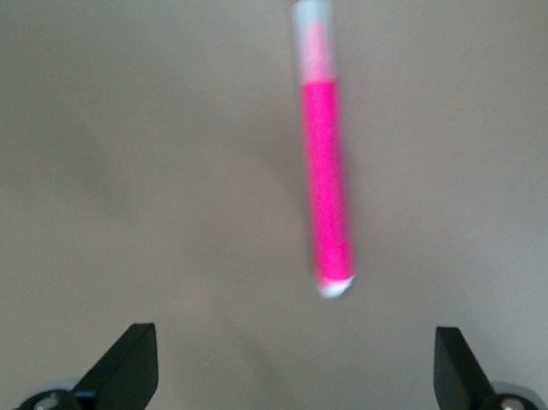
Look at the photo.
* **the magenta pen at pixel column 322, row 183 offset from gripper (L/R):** Right: 0.008m
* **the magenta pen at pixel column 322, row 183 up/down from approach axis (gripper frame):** Up: 0.046m
